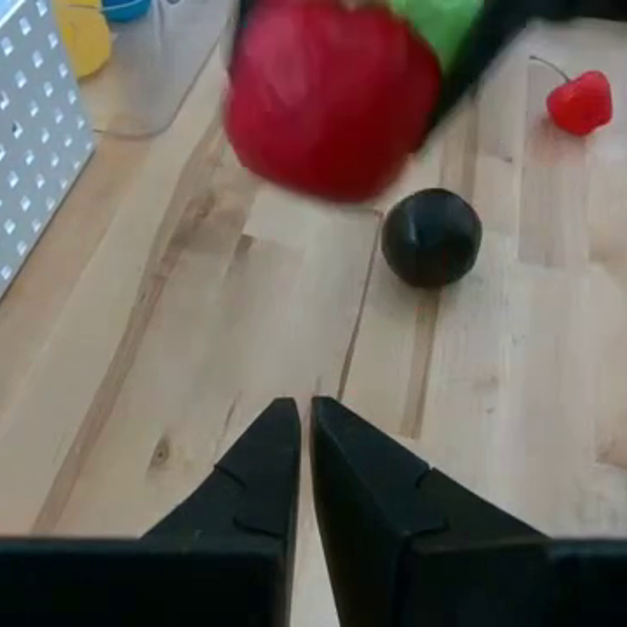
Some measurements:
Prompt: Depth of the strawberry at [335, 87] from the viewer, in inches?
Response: 5.8 inches

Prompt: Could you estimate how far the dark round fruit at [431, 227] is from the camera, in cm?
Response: 31.1 centimeters

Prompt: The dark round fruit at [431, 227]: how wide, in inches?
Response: 2.1 inches

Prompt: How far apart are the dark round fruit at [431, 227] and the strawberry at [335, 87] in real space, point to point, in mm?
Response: 180 millimeters

